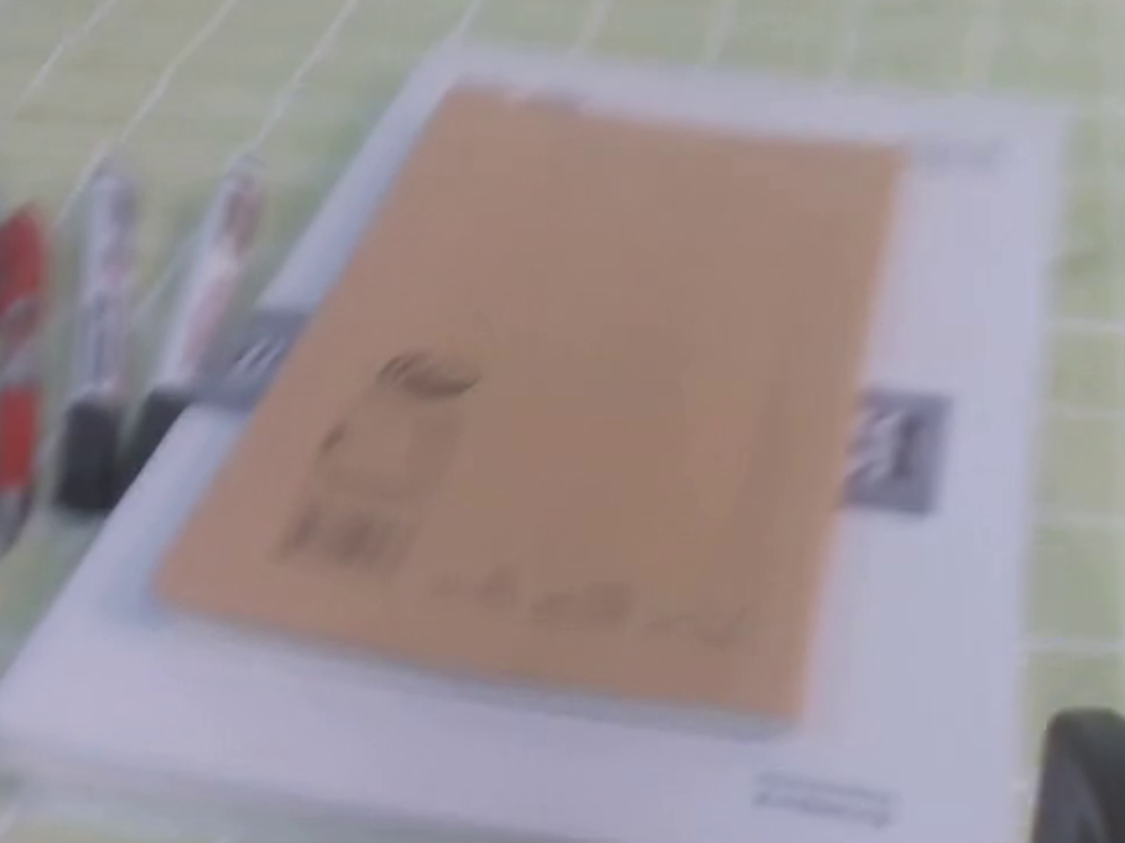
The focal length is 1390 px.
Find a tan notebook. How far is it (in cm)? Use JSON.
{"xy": [541, 453], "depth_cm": 33.2}
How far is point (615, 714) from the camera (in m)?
0.29
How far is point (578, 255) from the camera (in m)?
0.39
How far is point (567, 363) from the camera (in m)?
0.35
